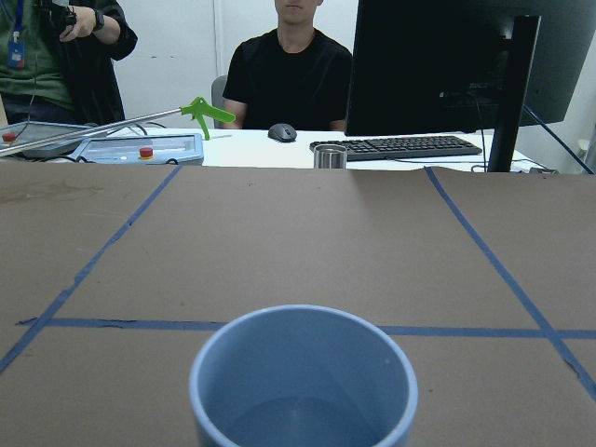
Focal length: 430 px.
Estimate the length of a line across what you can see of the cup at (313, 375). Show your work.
Actual size ~ 7.9 cm
Endpoints: (190, 375), (414, 375)
Size in pixels = 414 - 190 = 224 px
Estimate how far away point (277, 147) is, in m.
1.19
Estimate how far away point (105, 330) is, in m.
0.33
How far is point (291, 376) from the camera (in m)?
0.19
